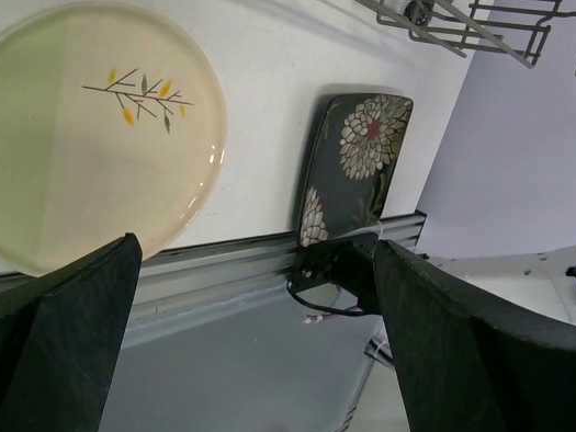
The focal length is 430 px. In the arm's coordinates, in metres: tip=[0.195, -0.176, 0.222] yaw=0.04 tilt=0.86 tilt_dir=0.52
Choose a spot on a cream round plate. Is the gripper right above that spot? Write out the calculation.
Cream round plate: at (88, 131)
Where the gripper would land: (38, 107)
Error right in the image ≈ 0.028 m
Error up in the image ≈ -0.024 m
Image right, in the arm's axes = (cos(yaw), sin(yaw)) = (cos(0.04), sin(0.04)) = (0.999, 0.040)
Image up, in the arm's axes = (-sin(yaw), cos(yaw)) = (-0.040, 0.999)
Move = error right × image right + error up × image up = 0.028 × (0.999, 0.040) + (-0.024) × (-0.040, 0.999) = (0.029, -0.023) m
Goal = tip + move = (0.195, -0.176) + (0.029, -0.023) = (0.224, -0.199) m
Length of the move = √(0.029² + (-0.023)²) = 0.037 m
Lined up (within 0.02 m)? 0.037 ≥ 0.02, so no
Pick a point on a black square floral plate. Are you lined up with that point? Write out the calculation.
Black square floral plate: at (363, 126)
Where the gripper would land: (38, 107)
Error right in the image ≈ 0.370 m
Error up in the image ≈ -0.109 m
Image right, in the arm's axes = (cos(yaw), sin(yaw)) = (cos(0.04), sin(0.04)) = (0.999, 0.040)
Image up, in the arm's axes = (-sin(yaw), cos(yaw)) = (-0.040, 0.999)
Move = error right × image right + error up × image up = 0.370 × (0.999, 0.040) + (-0.109) × (-0.040, 0.999) = (0.374, -0.094) m
Goal = tip + move = (0.195, -0.176) + (0.374, -0.094) = (0.569, -0.270) m
Length of the move = √(0.374² + (-0.094)²) = 0.386 m
Lined up (within 0.02 m)? 0.386 ≥ 0.02, so no
